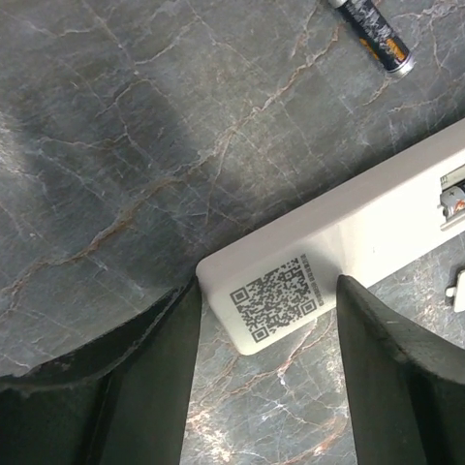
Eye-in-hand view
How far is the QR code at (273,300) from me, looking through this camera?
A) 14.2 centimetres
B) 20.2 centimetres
A
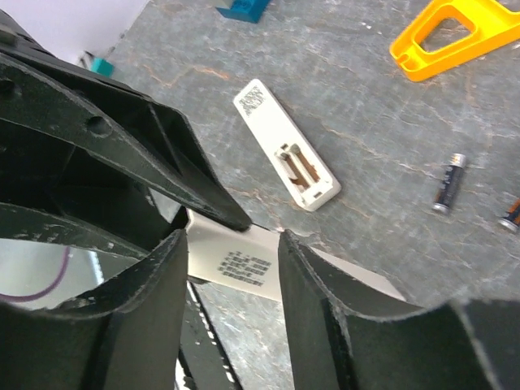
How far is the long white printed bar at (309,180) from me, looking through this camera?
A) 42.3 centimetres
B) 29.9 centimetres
B
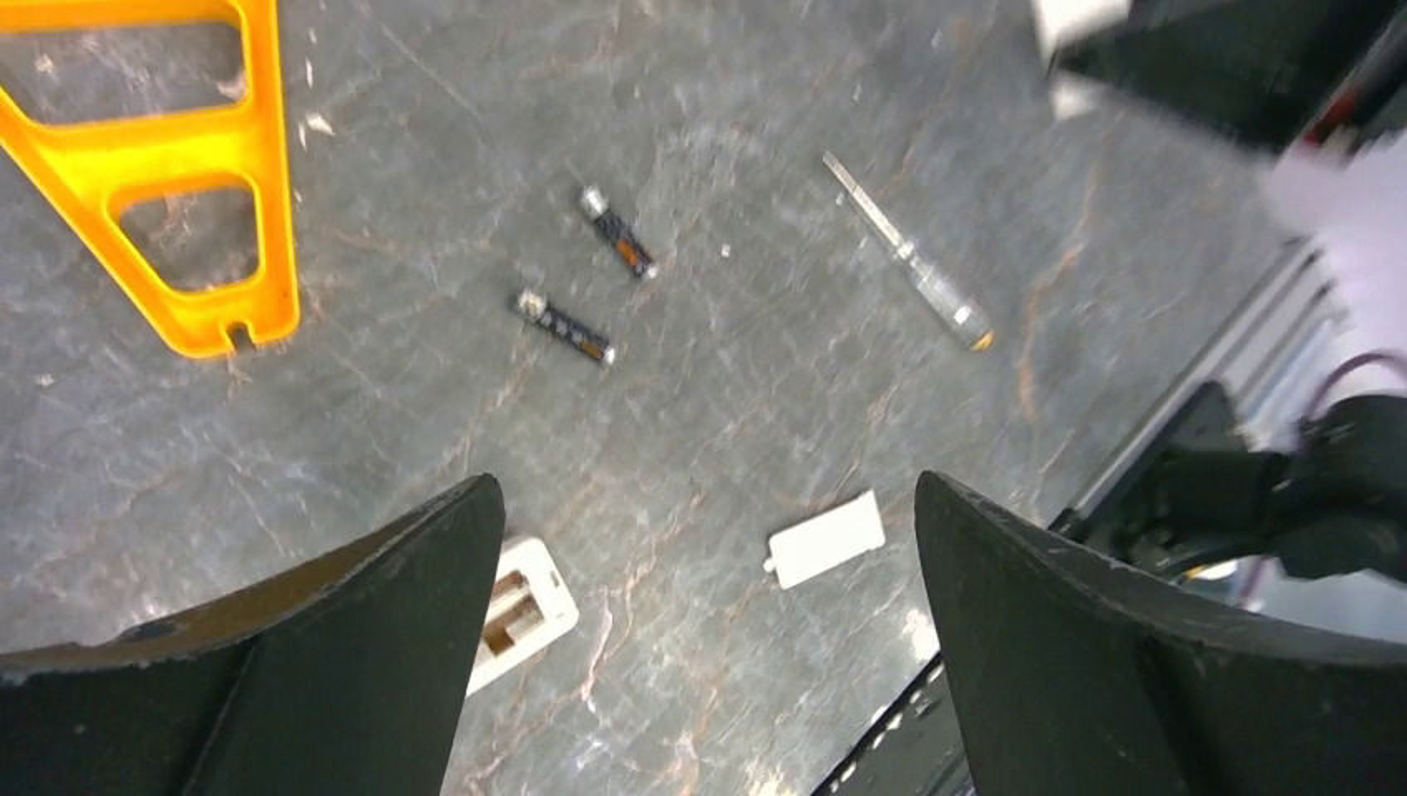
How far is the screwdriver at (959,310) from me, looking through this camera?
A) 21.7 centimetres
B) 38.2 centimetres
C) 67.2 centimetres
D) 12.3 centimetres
B
